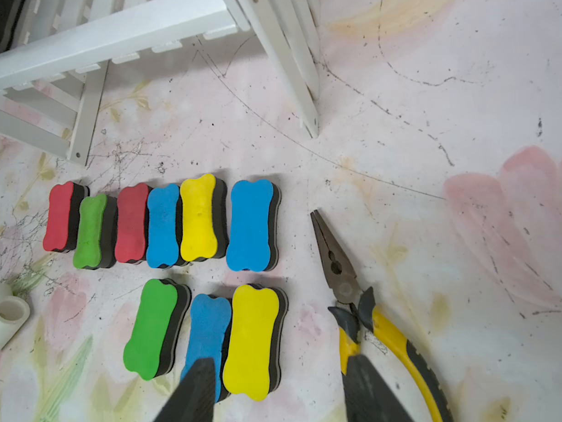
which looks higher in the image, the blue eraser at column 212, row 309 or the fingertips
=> the blue eraser at column 212, row 309
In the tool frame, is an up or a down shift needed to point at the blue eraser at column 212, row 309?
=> down
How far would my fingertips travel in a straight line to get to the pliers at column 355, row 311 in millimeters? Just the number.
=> 134
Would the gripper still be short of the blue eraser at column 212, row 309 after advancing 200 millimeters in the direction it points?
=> no
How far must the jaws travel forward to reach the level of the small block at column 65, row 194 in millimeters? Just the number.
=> 241
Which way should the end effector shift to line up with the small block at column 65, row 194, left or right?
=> left
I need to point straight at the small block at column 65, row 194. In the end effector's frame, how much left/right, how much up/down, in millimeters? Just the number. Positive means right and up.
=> (-236, -61)
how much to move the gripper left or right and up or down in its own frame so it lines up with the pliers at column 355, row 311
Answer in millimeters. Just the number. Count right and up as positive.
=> (54, -75)
